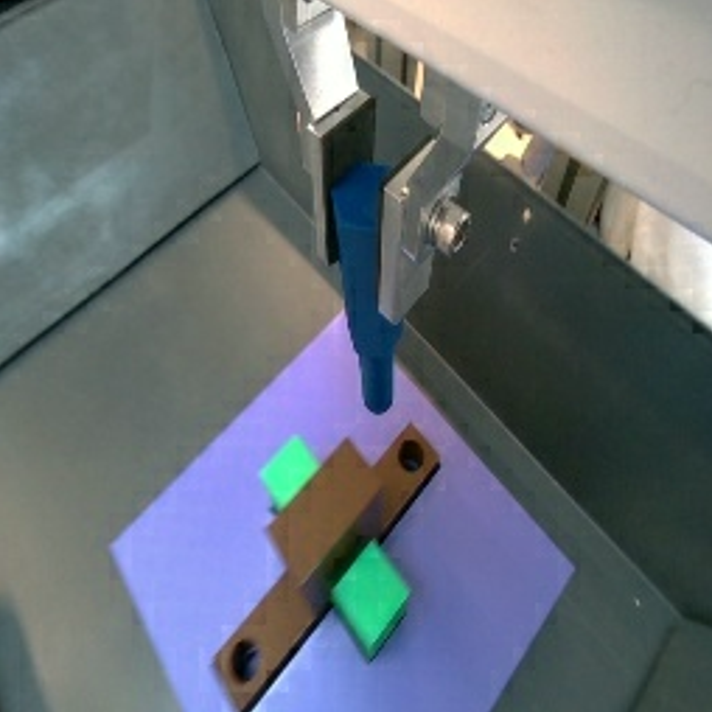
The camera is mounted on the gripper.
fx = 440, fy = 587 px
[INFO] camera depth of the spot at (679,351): 10 inches
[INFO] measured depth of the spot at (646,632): 13 inches
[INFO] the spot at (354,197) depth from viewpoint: 5 inches
